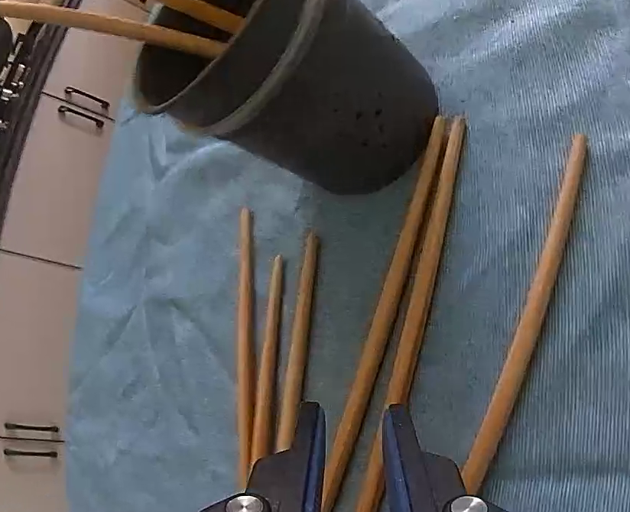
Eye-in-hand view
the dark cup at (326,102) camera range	15.1 centimeters.
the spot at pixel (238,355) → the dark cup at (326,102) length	13.8 centimeters.
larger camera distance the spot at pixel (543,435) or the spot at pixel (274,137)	The spot at pixel (274,137).
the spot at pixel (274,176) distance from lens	24.8 centimeters.
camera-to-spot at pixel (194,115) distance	14.4 centimeters.
